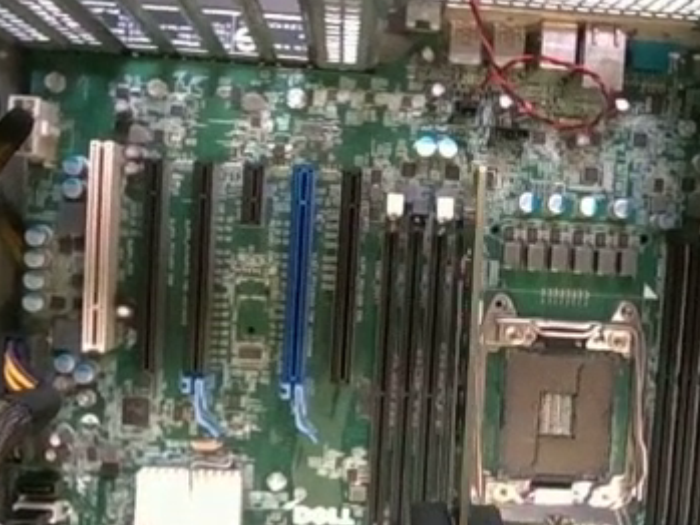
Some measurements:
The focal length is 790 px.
Q1. Judge whether the motherboard near (x=251, y=473) lies more than 53 centimeters away from the camera. Return a boolean.
A1. False

Q2. What is the true 3D distance from the spot at (x=688, y=89) to the CPU socket near (x=568, y=407)?
A2. 15.1 centimeters.

Q3. What's the distance from my viewpoint to the ram near (x=470, y=473)?
A3. 34.2 centimeters.

Q4. Distance of the CPU socket near (x=568, y=407) from the lens?
A4. 34.5 centimeters.

